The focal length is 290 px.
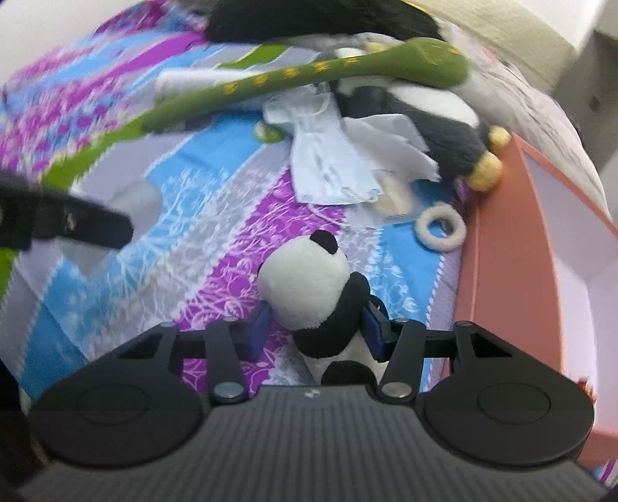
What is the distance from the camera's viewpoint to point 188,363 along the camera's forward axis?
16.2 cm

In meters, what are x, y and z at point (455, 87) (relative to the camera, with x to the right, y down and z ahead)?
(0.190, -0.204, 0.312)

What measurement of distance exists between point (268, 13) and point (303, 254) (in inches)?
22.27

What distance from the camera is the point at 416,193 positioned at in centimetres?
32.7

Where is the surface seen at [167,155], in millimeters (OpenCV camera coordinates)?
(-158, -90, 273)

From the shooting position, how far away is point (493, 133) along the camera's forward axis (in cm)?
32.8

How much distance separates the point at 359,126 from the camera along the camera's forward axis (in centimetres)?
33.3

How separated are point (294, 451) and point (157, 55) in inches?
24.78

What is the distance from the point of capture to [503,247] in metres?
0.21

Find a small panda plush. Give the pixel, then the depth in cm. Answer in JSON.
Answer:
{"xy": [313, 290], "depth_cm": 13.6}

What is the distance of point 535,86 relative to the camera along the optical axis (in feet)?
4.02

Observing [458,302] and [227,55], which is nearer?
[458,302]

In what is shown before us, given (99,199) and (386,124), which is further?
(386,124)

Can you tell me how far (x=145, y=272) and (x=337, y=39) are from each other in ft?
1.86

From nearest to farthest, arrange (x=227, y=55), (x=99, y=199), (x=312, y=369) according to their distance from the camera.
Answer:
(x=312, y=369) → (x=99, y=199) → (x=227, y=55)

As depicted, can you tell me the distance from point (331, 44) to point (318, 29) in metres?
0.05

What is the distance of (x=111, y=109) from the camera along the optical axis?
0.29 metres

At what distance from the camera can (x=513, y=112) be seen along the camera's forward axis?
0.47 metres
